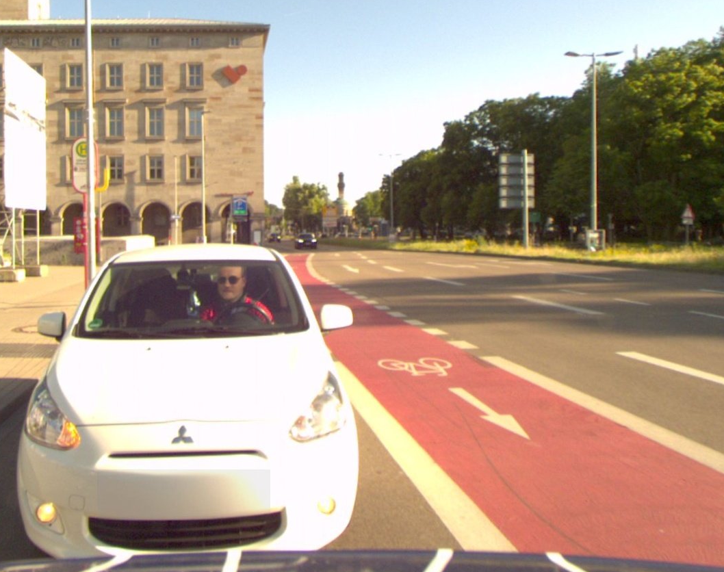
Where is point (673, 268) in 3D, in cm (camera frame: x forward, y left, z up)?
(2077, -878, 63)

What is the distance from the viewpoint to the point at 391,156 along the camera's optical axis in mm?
57736

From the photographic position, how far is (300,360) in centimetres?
352

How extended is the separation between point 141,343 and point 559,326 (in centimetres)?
796

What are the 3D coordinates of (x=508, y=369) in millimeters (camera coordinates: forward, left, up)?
(7784, -1558, -934)

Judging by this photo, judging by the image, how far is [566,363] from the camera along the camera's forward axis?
27.0ft

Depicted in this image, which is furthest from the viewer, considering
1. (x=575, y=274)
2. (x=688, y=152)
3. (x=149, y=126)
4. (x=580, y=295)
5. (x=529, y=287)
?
(x=688, y=152)

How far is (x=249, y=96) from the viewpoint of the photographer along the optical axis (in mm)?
53867

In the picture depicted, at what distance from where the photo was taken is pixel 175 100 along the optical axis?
5239 cm

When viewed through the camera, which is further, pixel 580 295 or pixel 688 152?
pixel 688 152

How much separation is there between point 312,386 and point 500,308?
10405 mm

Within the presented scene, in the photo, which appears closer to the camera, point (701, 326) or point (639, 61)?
point (701, 326)

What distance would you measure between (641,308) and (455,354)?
5.86m

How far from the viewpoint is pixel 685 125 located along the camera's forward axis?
183 feet

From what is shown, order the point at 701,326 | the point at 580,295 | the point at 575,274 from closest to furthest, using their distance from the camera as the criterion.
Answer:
the point at 701,326
the point at 580,295
the point at 575,274

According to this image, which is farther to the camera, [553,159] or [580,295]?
[553,159]

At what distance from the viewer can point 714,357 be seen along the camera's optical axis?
28.3 ft

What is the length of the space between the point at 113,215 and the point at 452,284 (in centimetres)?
4582

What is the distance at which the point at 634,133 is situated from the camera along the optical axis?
6078 centimetres

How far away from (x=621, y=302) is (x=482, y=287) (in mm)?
4103

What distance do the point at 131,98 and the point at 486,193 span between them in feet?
148

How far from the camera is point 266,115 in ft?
179

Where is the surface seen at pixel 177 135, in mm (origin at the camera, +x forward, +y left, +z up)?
(52718, 16813, 13461)
